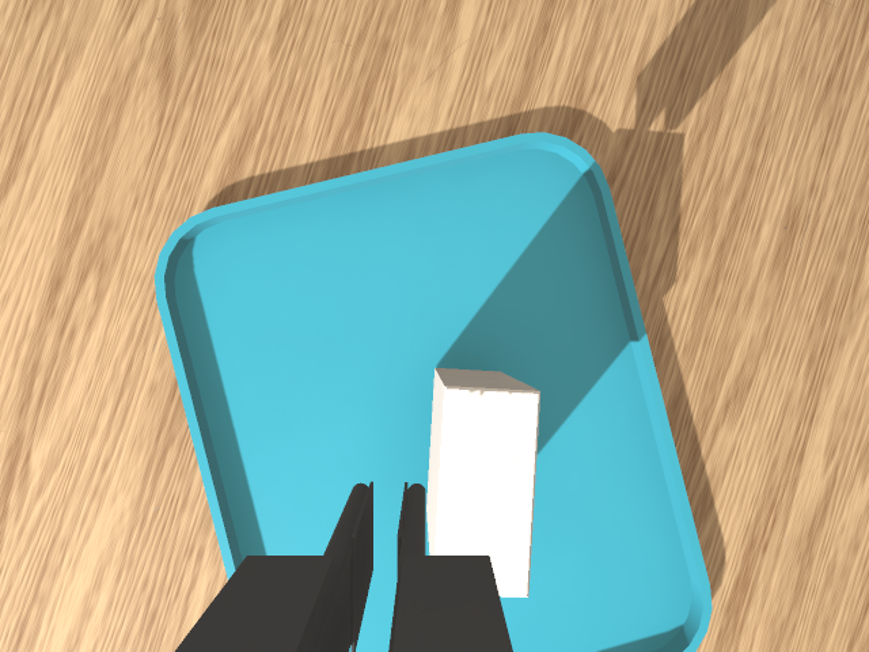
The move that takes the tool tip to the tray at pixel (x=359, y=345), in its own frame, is twenty-two millimetres to the left, thirty-nine millimetres up and one hundred seven millimetres forward.
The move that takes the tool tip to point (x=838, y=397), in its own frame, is two hundred eleven millimetres to the right, thirteen millimetres up and one hundred seventeen millimetres forward.
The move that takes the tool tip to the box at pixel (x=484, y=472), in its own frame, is twenty-eight millimetres to the right, four millimetres up and thirty millimetres forward.
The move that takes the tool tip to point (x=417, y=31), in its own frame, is five millimetres to the right, one hundred eighty-eight millimetres up and one hundred sixteen millimetres forward.
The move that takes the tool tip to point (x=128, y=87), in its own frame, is one hundred thirty millimetres to the left, one hundred fifty-nine millimetres up and one hundred eleven millimetres forward.
